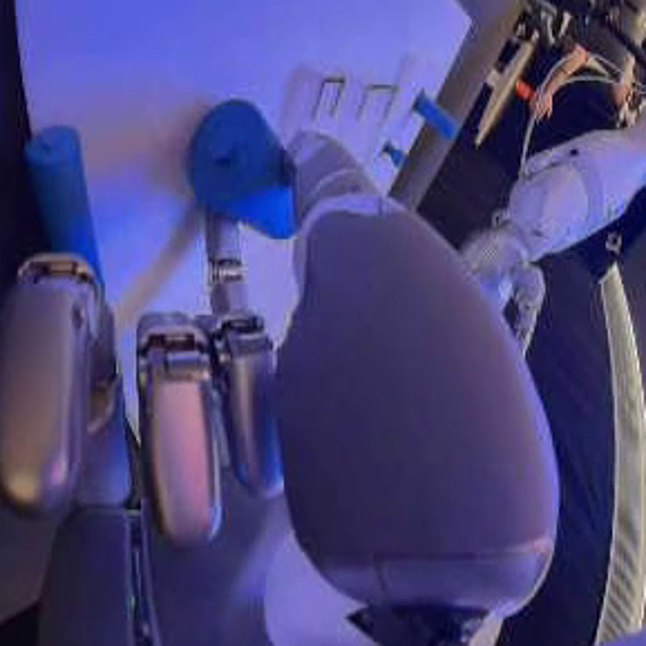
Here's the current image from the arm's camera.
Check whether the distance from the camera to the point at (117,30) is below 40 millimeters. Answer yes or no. No
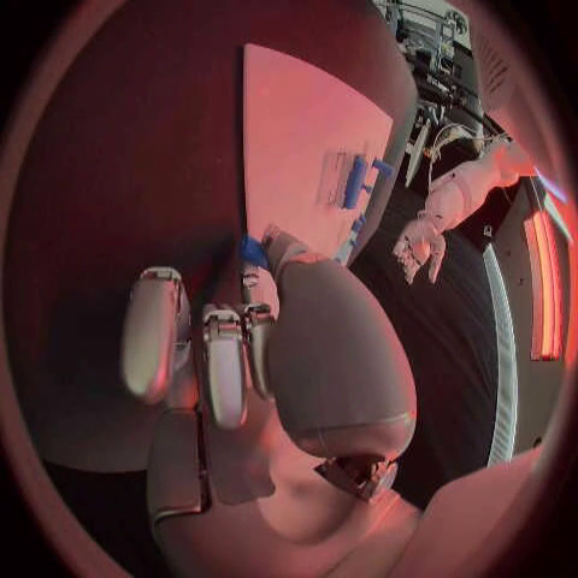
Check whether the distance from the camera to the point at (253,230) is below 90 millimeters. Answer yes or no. No
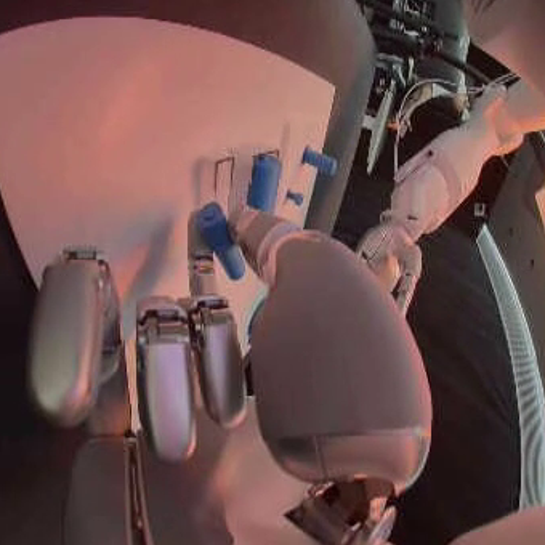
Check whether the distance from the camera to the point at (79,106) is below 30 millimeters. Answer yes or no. No
